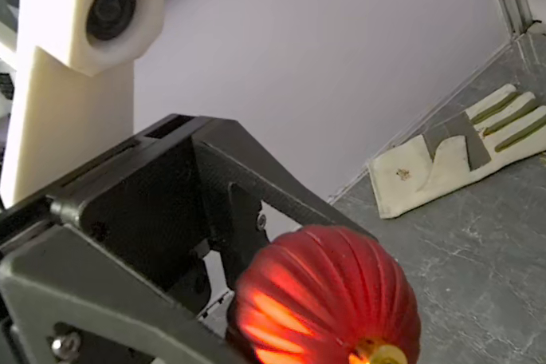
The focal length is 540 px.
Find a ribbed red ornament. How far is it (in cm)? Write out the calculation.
Position in the image: (327, 321)
Edges: (259, 360), (411, 289)
Span in the image = sqrt((411 - 259)^2 + (360 - 289)^2) = 168 px
Physical span ≈ 4.3 cm
Distance = focal length * physical span / span in the image = 540 * 4.3 / 168 = 13.8 cm
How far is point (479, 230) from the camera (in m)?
0.637
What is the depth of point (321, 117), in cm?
79.8
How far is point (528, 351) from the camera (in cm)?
51.1
